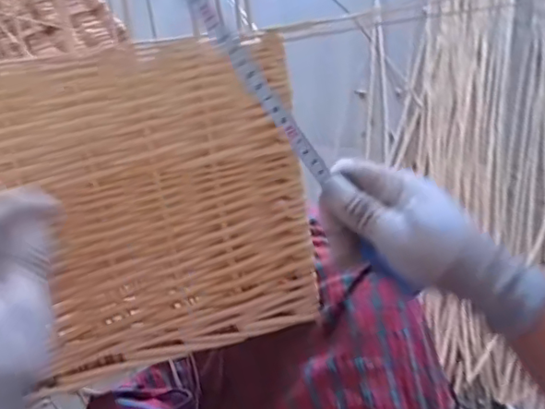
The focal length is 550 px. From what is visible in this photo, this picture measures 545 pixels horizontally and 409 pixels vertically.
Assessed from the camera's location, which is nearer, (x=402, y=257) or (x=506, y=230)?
(x=402, y=257)

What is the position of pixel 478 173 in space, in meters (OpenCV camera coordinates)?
(0.358, -0.057, 0.984)

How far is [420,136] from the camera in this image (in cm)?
100.9

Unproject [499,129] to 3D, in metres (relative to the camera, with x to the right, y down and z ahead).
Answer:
(0.413, -0.139, 1.024)

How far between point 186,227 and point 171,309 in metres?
0.074

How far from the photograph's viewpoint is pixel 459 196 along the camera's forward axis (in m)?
0.973

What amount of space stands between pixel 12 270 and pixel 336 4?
0.918 metres

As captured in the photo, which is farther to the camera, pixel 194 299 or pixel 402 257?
pixel 194 299

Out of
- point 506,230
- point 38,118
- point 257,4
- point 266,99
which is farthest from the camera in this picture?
point 257,4

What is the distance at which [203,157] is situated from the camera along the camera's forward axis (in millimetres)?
479

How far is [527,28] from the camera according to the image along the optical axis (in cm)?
111.5

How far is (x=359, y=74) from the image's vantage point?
1.051m

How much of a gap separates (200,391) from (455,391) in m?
0.377

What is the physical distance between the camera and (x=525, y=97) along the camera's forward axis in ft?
3.450

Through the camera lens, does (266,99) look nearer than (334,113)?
Yes

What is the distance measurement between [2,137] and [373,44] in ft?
2.663

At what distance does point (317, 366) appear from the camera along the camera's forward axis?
51.3 cm

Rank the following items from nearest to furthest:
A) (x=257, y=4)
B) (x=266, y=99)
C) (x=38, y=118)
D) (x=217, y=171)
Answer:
(x=266, y=99) → (x=38, y=118) → (x=217, y=171) → (x=257, y=4)

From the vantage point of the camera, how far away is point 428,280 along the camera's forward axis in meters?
0.370

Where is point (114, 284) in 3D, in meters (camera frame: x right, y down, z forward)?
(-0.136, 0.068, 0.469)

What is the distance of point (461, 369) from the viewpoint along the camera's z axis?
0.858 m

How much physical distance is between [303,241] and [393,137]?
0.550 meters

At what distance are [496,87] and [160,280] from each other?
822 mm
